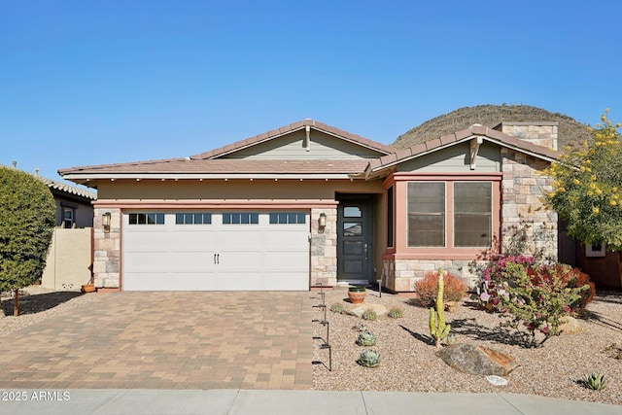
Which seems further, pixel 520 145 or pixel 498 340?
pixel 520 145

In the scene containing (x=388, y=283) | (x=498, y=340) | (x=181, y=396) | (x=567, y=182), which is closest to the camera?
(x=181, y=396)

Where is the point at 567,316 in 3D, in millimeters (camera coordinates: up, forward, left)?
(-2106, 9406, -4955)

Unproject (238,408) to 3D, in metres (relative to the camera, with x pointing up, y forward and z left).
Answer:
(-2.36, 5.71, 0.85)

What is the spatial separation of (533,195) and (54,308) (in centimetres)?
1229

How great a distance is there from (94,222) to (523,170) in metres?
11.9

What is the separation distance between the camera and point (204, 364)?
24.1ft

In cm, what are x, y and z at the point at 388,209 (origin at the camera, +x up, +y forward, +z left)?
(-6, 1377, -219)

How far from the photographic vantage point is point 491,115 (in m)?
60.2

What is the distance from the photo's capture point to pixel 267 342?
852 cm

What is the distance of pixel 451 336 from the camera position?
8.35m

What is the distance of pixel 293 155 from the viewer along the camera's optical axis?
1627 cm

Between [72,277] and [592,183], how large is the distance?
47.5ft

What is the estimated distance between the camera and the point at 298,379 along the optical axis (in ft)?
22.0

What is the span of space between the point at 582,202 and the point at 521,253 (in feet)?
7.95

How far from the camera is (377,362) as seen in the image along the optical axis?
23.2 feet

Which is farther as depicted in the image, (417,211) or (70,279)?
(70,279)

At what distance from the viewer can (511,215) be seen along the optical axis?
12.6 metres

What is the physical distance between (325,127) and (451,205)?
5.19 meters

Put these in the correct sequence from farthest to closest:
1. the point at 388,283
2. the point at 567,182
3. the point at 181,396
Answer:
the point at 388,283, the point at 567,182, the point at 181,396

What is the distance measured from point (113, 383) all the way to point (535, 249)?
10525mm

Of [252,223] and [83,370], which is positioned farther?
[252,223]

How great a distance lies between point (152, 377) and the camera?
6.82 meters
